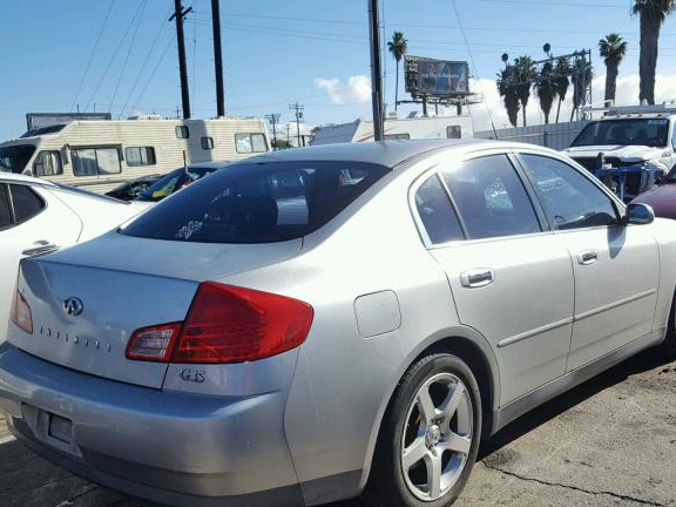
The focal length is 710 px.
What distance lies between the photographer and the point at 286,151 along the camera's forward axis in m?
3.93

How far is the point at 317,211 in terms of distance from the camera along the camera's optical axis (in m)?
2.97

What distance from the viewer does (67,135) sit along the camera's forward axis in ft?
58.8

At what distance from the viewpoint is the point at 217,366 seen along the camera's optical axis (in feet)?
7.78

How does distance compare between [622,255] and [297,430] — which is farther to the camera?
[622,255]

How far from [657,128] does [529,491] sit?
33.3 feet

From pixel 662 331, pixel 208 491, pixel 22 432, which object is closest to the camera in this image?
pixel 208 491

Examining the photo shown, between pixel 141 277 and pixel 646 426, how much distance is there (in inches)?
112

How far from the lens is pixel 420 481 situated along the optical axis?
298 cm

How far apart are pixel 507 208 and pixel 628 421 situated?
1.44 meters

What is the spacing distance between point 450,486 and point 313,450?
33.6 inches

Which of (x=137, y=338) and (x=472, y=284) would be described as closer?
(x=137, y=338)

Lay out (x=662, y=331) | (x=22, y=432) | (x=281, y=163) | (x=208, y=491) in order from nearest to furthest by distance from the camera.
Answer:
(x=208, y=491) → (x=22, y=432) → (x=281, y=163) → (x=662, y=331)

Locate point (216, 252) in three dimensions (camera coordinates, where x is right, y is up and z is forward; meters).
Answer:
(-0.47, 0.00, 2.78)

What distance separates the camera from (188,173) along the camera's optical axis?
12.7 metres

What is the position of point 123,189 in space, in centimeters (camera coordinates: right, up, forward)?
(-489, 146, 1642)

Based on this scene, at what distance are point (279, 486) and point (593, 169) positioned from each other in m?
9.68

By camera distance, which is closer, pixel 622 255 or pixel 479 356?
pixel 479 356

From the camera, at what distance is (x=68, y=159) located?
17.9 metres

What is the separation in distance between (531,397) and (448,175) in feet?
3.78

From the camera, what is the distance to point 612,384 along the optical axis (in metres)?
4.58

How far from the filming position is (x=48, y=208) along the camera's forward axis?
17.0ft

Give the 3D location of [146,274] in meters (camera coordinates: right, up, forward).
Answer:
(-0.70, -0.08, 2.63)
